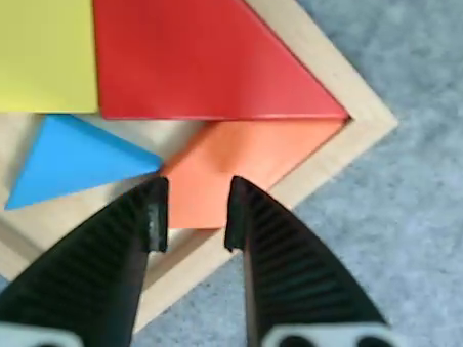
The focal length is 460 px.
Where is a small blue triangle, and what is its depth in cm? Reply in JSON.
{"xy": [71, 159], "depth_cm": 13.1}
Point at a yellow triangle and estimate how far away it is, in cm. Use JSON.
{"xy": [3, 24], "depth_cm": 11.9}
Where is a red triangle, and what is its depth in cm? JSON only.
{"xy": [178, 24], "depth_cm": 11.8}
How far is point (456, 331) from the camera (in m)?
0.166
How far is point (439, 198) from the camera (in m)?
0.149
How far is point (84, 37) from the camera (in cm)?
11.9
